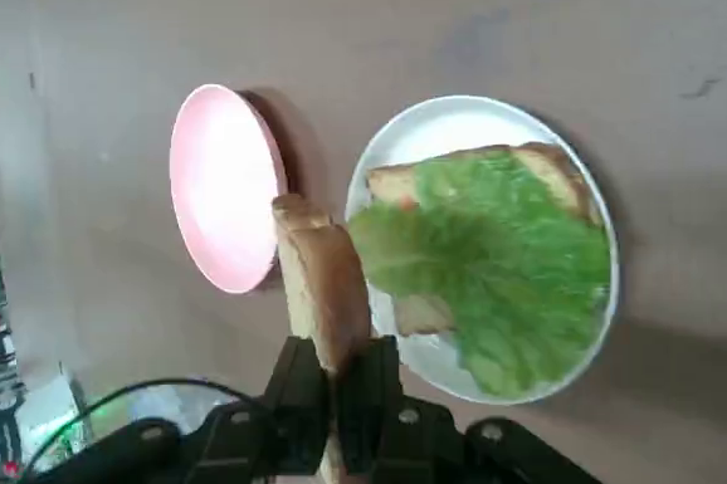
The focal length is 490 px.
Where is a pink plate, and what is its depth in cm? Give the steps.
Position in the image: (227, 171)
Opposite edges: (228, 89), (228, 292)
Span in the image = 292 - 89 = 203 px
True span: about 19.4 cm
Depth = focal length * true span / span in the image = 490 * 19.4 / 203 = 46.8 cm
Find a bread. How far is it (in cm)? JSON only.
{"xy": [327, 322], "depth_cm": 12.7}
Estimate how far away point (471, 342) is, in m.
0.259
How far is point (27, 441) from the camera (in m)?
1.002
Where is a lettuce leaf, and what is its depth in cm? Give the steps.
Position in the image: (517, 267)
Opposite edges: (416, 190), (585, 351)
Span in the image = sqrt((585 - 416)^2 + (351 - 190)^2) = 233 px
True span: about 12.2 cm
Depth = focal length * true span / span in the image = 490 * 12.2 / 233 = 25.7 cm
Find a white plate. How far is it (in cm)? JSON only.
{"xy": [442, 125], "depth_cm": 29.9}
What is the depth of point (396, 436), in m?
0.095
